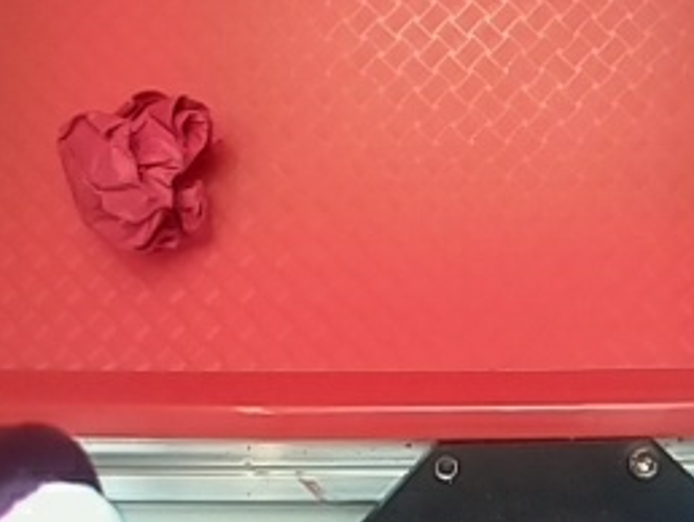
Input: If I'm looking through this camera, how far away is the orange-red tray near (464, 313)? Measure in inches. Number only. If something is missing from the image, reply "None".
Output: 12.5
Input: Point to the red paper. If something is missing from the image, reply "None".
Output: (138, 170)
